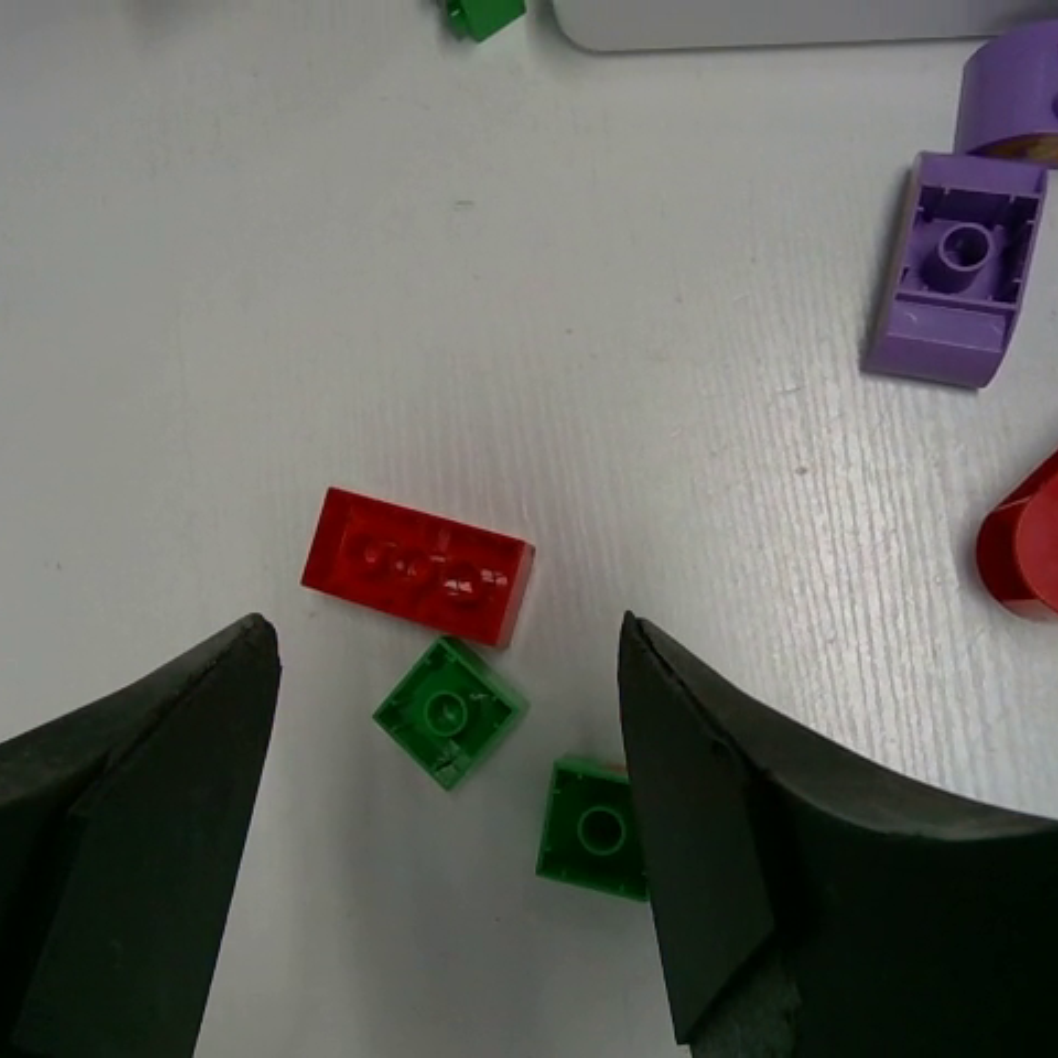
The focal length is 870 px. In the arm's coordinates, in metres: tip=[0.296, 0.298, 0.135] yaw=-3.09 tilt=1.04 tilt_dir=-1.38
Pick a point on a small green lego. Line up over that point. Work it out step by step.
Small green lego: at (594, 849)
Where the gripper would land: (549, 647)
Offset right in the picture ≈ 0.015 m
Offset up in the picture ≈ -0.055 m
Picture right, in the arm's axes = (cos(yaw), sin(yaw)) = (cos(-3.09), sin(-3.09)) = (-0.999, -0.052)
Picture up, in the arm's axes = (-sin(yaw), cos(yaw)) = (0.052, -0.999)
Move = offset right × picture right + offset up × picture up = 0.015 × (-0.999, -0.052) + (-0.055) × (0.052, -0.999) = (-0.018, 0.054) m
Goal = tip + move = (0.296, 0.298) + (-0.018, 0.054) = (0.278, 0.352) m
Distance to move = √((-0.018)² + 0.054²) = 0.057 m
Lined up already (within 0.02 m)? 0.057 ≥ 0.02, so no
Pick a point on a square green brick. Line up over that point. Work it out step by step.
Square green brick: at (450, 710)
Where the gripper would land: (549, 647)
Offset right in the picture ≈ -0.027 m
Offset up in the picture ≈ -0.019 m
Picture right, in the arm's axes = (cos(yaw), sin(yaw)) = (cos(-3.09), sin(-3.09)) = (-0.999, -0.052)
Picture up, in the arm's axes = (-sin(yaw), cos(yaw)) = (0.052, -0.999)
Move = offset right × picture right + offset up × picture up = -0.027 × (-0.999, -0.052) + (-0.019) × (0.052, -0.999) = (0.026, 0.020) m
Goal = tip + move = (0.296, 0.298) + (0.026, 0.020) = (0.322, 0.318) m
Distance to move = √(0.026² + 0.020²) = 0.033 m
Lined up already (within 0.02 m)? 0.033 ≥ 0.02, so no
